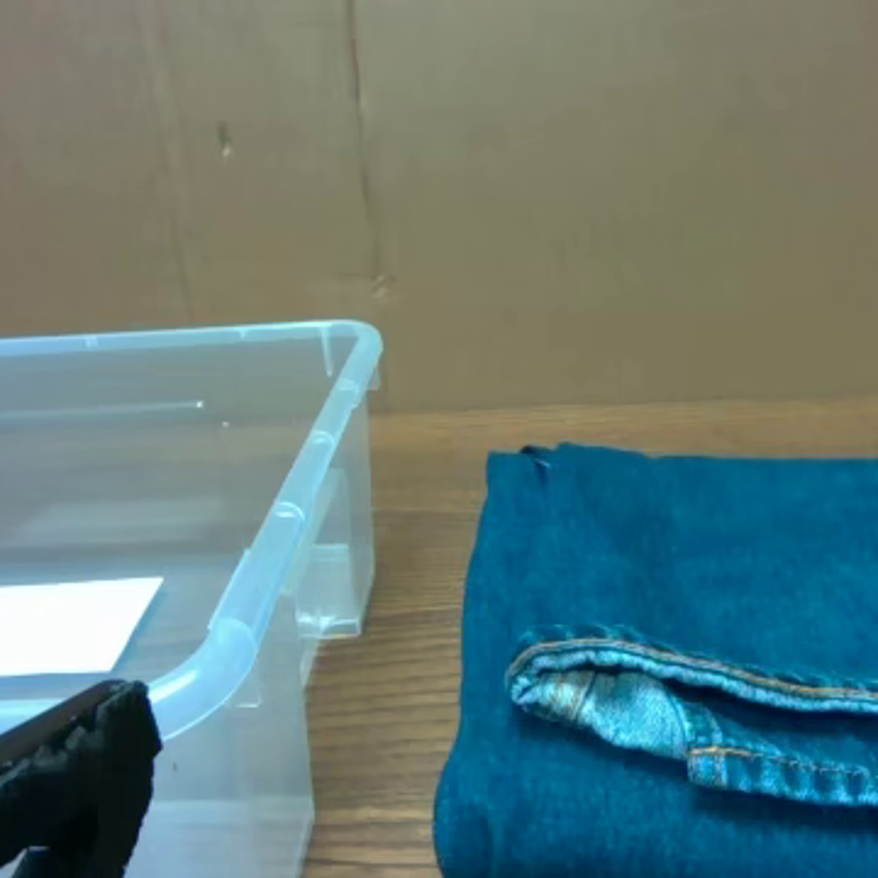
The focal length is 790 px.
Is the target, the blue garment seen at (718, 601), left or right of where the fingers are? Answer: Confirmed: right.
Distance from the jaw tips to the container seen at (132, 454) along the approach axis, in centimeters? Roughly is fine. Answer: I'd say 32 centimeters.
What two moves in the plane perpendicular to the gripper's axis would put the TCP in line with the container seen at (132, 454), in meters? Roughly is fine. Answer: It's 0.21 meters to the left and 0.12 meters down.
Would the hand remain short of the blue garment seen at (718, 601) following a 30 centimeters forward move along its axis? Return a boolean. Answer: false
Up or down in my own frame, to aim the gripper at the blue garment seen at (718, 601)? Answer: Move down.
